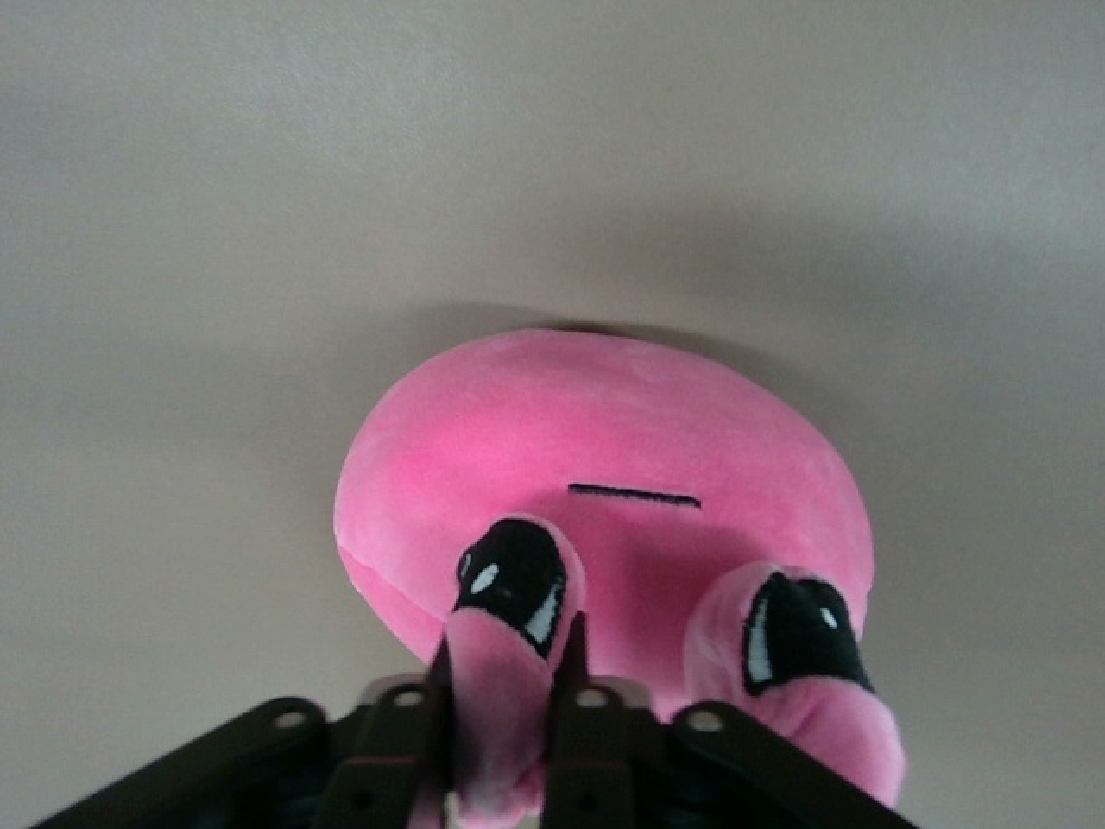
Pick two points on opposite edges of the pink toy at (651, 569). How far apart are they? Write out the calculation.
Actual size ≈ 15.7 cm
Edges: (356, 587), (871, 557)
Apparent size = √((871 − 356)² + (587 − 557)²) = 516 px
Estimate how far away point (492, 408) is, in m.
0.191
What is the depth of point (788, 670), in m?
0.140
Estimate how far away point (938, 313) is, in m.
0.284
